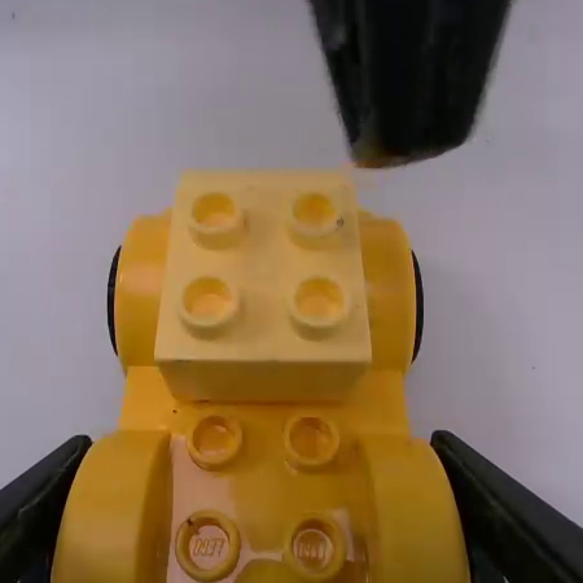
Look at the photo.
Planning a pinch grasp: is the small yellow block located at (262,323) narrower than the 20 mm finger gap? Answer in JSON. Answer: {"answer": false}
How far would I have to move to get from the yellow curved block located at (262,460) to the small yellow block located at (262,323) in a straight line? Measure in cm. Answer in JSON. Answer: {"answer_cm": 2.4}
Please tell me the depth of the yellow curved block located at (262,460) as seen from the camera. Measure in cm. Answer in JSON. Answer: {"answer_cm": 8.6}
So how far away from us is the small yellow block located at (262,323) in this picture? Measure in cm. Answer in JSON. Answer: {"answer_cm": 8.1}
